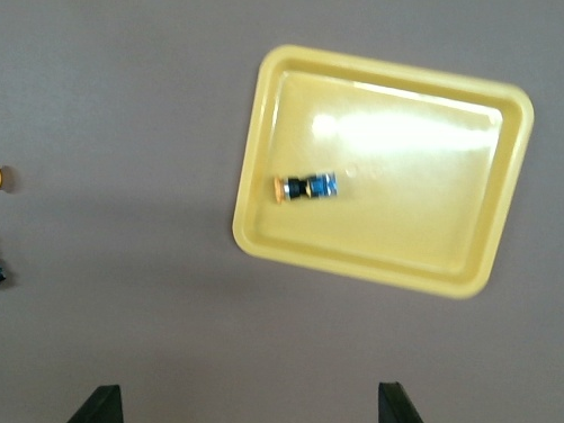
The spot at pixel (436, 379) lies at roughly 589 mm from the camera.
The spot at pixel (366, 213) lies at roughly 576 mm from the camera.
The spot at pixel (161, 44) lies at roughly 572 mm from the camera.
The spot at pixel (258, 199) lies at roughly 580 mm from the camera.
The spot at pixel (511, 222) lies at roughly 560 mm from the camera.
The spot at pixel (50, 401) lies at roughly 640 mm from the camera.
